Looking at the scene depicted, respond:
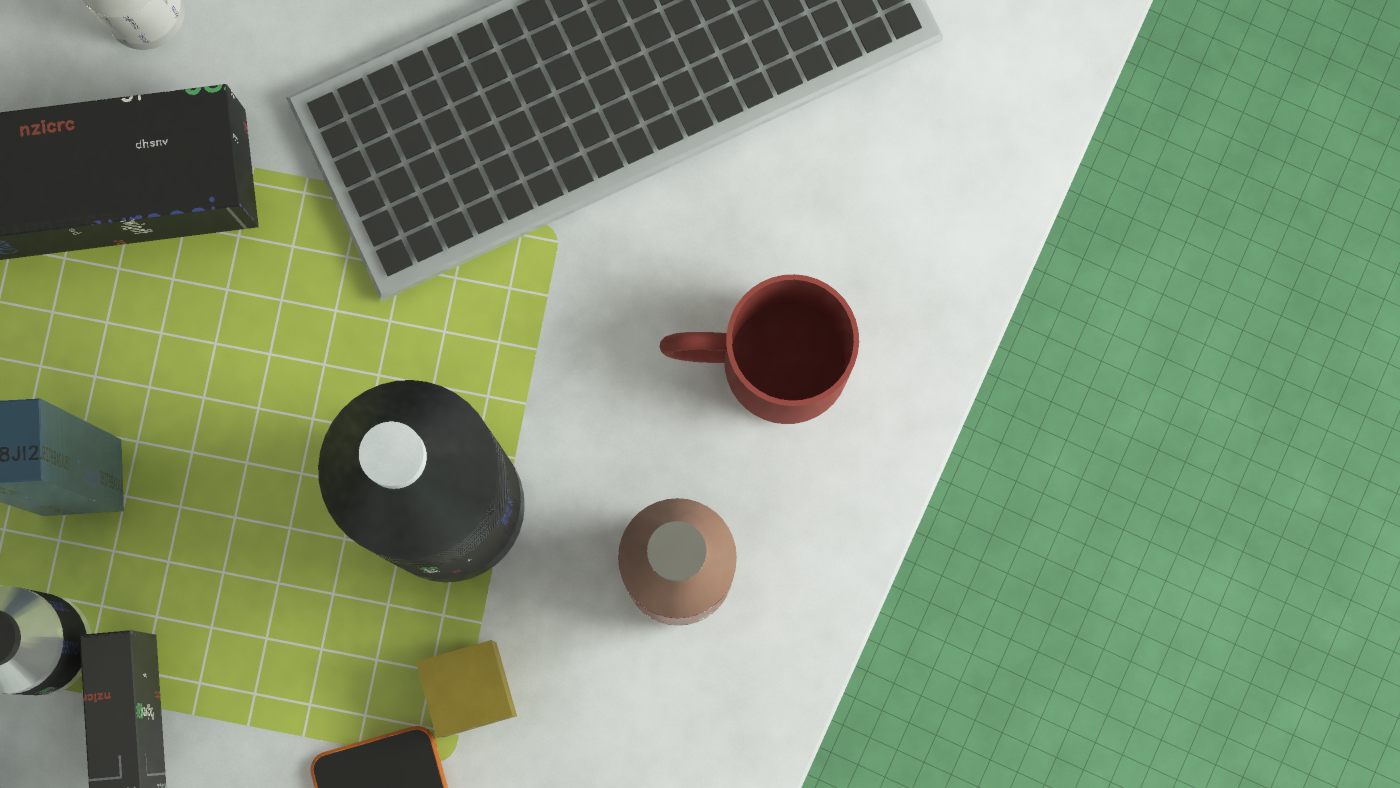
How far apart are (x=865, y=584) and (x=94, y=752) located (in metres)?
0.44

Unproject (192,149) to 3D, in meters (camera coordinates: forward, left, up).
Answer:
(1.593, 0.281, 0.136)

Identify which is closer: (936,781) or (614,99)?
(614,99)

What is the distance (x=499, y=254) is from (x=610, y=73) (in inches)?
4.81

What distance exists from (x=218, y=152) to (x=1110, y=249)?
0.97 m

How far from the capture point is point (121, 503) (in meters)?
1.63

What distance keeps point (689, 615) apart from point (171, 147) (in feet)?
1.29

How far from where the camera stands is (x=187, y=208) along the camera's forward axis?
158.9 cm

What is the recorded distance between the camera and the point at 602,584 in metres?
1.64

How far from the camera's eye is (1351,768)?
230.6 centimetres

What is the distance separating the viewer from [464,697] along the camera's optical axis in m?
1.58

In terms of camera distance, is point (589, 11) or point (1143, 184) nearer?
point (589, 11)

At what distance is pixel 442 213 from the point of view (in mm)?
1643

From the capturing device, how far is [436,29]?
165.9 centimetres

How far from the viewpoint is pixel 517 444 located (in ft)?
5.40

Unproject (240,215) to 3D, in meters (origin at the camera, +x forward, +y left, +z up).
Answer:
(1.617, 0.259, 0.100)

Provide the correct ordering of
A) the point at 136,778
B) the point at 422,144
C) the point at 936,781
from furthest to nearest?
the point at 936,781 > the point at 422,144 > the point at 136,778

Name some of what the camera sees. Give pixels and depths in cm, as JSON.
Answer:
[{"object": "keyboard", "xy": [567, 110], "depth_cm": 165.0}]
